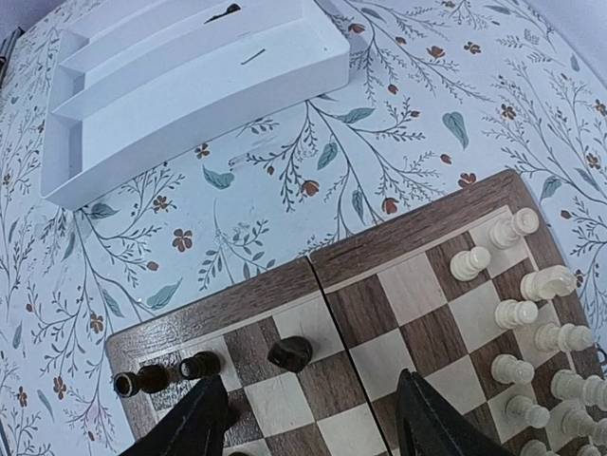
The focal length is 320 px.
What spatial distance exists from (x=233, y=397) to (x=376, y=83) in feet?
0.775

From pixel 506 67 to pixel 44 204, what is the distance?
44.5 centimetres

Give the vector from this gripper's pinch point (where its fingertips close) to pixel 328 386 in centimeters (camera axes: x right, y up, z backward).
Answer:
(1.1, -2.9, -5.7)

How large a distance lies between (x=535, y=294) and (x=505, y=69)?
0.202 metres

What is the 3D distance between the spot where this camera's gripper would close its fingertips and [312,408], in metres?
0.068

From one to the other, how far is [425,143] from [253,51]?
0.166 metres

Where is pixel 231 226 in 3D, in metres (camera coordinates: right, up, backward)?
(-0.048, -0.001, -0.209)

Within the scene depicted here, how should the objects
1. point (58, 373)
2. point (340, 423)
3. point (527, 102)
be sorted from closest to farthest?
1. point (340, 423)
2. point (58, 373)
3. point (527, 102)

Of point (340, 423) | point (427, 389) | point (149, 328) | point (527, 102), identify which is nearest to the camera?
point (427, 389)

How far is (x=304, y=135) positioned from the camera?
0.734 feet

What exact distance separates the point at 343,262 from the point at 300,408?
81 millimetres

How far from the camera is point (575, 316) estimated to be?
0.143 meters

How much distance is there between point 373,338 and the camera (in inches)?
6.12

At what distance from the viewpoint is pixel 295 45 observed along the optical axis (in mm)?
251

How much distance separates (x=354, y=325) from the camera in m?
0.158

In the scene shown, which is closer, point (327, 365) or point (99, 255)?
point (327, 365)

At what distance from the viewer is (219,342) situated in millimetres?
163

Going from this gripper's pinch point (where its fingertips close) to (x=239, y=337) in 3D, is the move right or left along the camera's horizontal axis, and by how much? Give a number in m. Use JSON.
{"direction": "left", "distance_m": 0.036}

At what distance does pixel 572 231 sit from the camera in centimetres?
18.0

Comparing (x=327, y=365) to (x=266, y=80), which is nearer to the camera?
(x=327, y=365)

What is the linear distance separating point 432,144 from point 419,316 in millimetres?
122

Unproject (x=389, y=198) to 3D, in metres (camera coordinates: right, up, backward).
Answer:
(0.054, 0.018, -0.203)

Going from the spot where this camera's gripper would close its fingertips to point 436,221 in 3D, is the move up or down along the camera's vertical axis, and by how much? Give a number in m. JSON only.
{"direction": "up", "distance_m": 0.054}

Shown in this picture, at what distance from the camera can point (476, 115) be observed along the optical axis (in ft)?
0.705

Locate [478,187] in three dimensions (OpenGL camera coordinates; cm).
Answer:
(10.3, 2.3, -17.3)

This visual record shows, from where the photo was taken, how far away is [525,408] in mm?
122

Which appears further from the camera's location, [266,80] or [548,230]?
[266,80]
